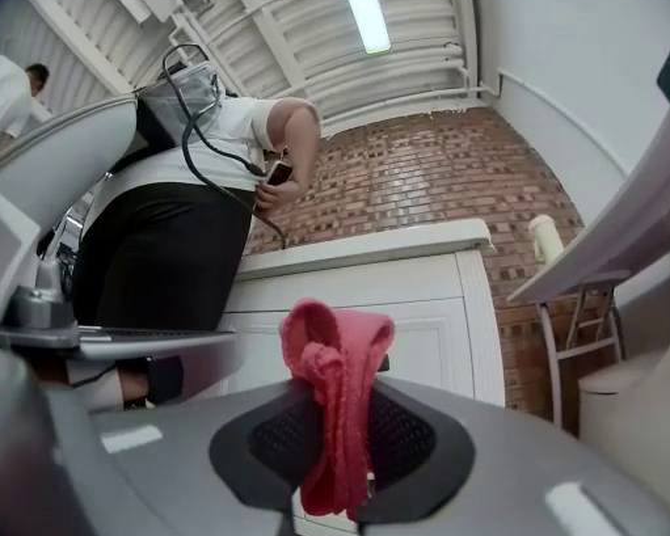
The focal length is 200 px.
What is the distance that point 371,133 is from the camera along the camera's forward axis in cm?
155.0

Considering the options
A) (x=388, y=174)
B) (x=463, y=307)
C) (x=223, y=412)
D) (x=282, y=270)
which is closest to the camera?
(x=223, y=412)

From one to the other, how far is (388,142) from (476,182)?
783 mm

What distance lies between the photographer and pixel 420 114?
1.481 m

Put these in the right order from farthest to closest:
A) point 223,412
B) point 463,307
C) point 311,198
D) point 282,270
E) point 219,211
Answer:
point 311,198 > point 282,270 > point 219,211 > point 463,307 > point 223,412

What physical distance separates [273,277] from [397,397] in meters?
0.480

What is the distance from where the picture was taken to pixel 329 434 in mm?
77

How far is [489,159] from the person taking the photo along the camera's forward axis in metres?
0.986

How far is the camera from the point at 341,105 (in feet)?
5.848

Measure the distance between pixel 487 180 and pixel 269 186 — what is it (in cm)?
118.8

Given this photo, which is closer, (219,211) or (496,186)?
(219,211)

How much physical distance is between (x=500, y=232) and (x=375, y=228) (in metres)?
0.640

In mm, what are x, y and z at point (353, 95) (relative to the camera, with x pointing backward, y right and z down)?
(-1679, 164, -1795)

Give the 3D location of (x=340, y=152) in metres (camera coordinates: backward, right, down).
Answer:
(-1.545, 0.035, -0.975)

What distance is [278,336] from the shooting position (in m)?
0.429

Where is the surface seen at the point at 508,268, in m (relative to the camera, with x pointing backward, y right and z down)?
(-0.698, 0.763, -0.006)

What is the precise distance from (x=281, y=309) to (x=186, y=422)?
42.2 cm

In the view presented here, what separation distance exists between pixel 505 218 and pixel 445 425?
1.154m

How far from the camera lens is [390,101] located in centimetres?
154.1

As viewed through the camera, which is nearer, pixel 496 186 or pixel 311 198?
pixel 496 186

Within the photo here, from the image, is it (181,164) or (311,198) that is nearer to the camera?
(181,164)

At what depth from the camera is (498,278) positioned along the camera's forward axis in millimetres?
698

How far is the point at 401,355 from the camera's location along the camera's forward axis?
31.3 centimetres
